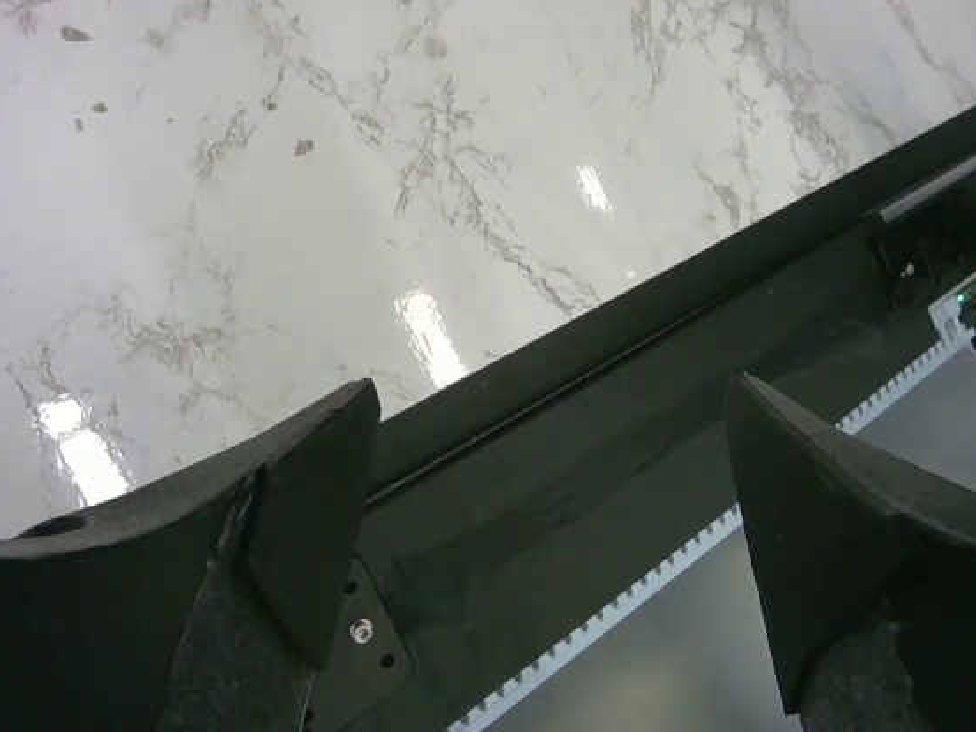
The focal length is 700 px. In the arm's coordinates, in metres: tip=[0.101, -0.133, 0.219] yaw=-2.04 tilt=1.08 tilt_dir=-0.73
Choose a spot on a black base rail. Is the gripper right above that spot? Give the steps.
Black base rail: at (688, 396)
Where the gripper would land: (364, 403)
Offset right in the picture ≈ 0.194 m
Offset up in the picture ≈ 0.004 m
Picture right, in the arm's axes = (cos(yaw), sin(yaw)) = (cos(-2.04), sin(-2.04)) = (-0.452, -0.892)
Picture up, in the arm's axes = (-sin(yaw), cos(yaw)) = (0.892, -0.452)
Move = offset right × picture right + offset up × picture up = 0.194 × (-0.452, -0.892) + 0.004 × (0.892, -0.452) = (-0.084, -0.175) m
Goal = tip + move = (0.101, -0.133) + (-0.084, -0.175) = (0.017, -0.308) m
Distance to move = √((-0.084)² + (-0.175)²) = 0.194 m
Lined up (within 0.02 m)? 0.194 ≥ 0.02, so no
